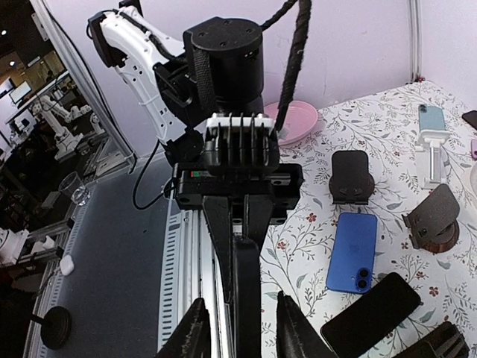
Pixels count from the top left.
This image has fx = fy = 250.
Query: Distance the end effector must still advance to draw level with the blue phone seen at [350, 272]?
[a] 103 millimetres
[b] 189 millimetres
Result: [b]
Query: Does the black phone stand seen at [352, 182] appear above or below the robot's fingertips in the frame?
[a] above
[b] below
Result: [a]
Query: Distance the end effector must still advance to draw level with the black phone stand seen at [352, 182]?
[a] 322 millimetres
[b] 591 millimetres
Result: [a]
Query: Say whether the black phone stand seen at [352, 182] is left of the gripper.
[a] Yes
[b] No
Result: [b]
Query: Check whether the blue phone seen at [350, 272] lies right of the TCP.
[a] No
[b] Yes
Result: [b]
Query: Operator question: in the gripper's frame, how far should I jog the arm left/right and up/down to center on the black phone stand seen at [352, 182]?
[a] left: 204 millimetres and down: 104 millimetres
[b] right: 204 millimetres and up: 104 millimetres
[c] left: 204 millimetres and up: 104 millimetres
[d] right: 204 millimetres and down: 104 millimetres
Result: [d]
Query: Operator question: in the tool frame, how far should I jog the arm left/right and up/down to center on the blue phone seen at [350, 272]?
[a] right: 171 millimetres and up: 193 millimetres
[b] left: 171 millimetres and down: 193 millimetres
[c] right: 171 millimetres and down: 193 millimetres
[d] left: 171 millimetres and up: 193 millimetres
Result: [c]
